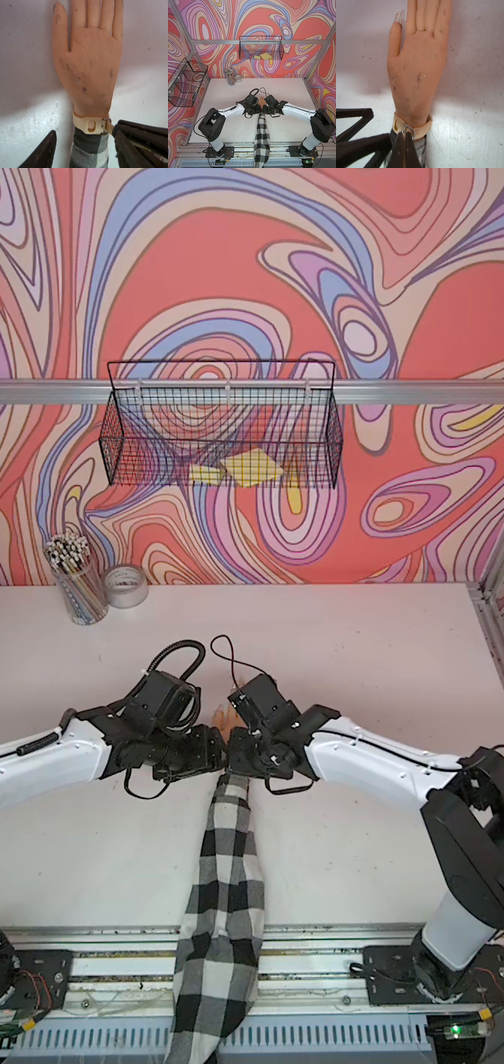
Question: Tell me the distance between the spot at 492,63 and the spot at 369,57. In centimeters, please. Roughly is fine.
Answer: Approximately 19 centimeters

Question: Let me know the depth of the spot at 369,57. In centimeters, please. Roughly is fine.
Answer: Approximately 17 centimeters

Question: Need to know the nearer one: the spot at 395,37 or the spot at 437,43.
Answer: The spot at 437,43

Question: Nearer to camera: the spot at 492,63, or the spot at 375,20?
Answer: The spot at 492,63

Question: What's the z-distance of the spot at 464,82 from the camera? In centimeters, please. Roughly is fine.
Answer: Approximately 14 centimeters

